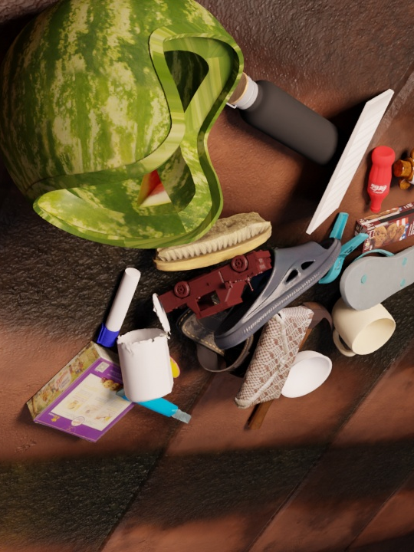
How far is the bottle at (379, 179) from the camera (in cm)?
115.4
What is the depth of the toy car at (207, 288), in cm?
104.1
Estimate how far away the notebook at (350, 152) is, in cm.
105.0
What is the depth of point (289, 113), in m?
0.914
